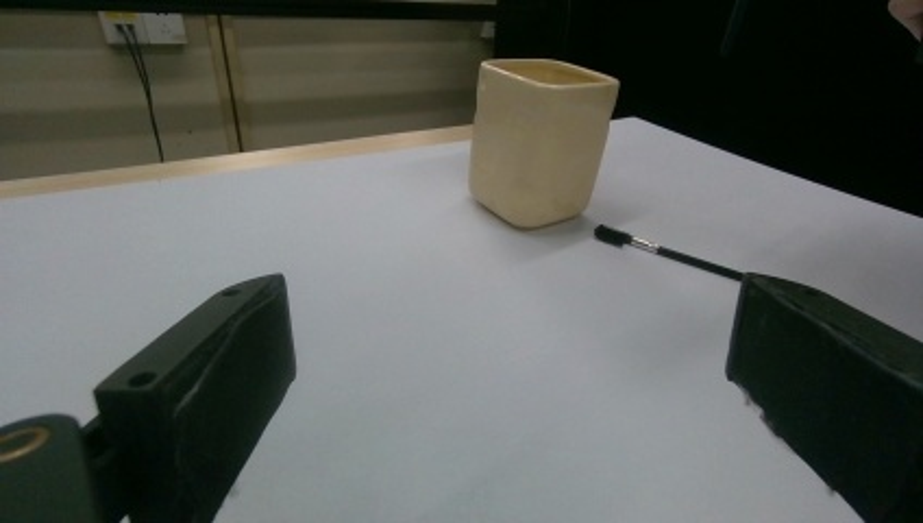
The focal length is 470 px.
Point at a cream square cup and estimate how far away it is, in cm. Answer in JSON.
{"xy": [547, 99], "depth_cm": 30.4}
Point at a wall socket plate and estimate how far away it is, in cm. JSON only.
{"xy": [157, 27], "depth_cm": 116.5}
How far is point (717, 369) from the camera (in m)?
0.25
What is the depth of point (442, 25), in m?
1.64
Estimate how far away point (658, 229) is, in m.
0.39
